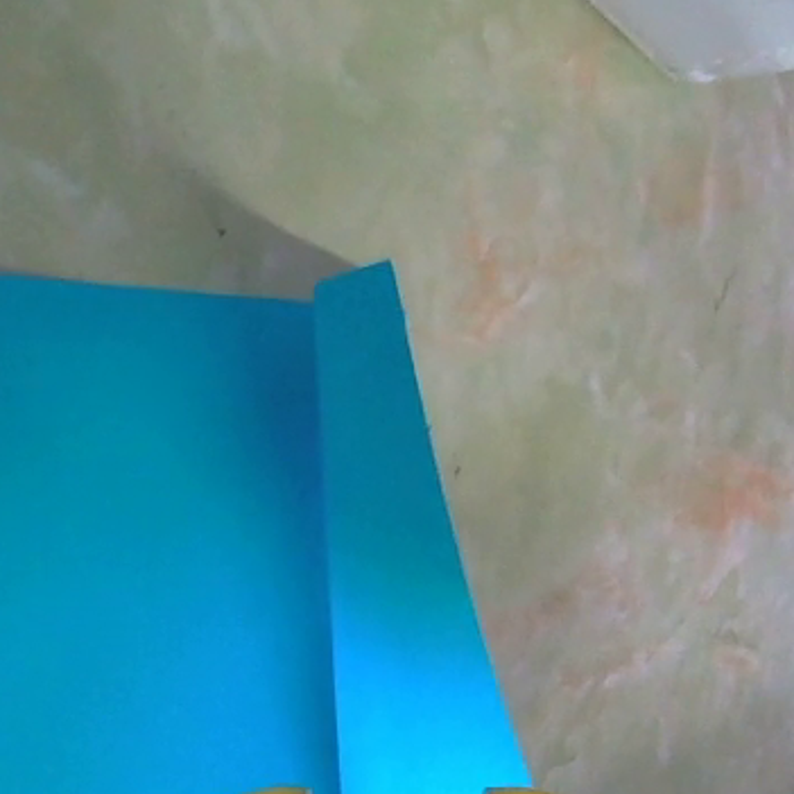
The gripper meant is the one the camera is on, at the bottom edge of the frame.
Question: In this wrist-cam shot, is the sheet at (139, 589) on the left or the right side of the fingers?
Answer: I'm going with left.

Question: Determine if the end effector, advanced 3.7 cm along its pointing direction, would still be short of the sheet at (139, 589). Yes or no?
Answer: yes

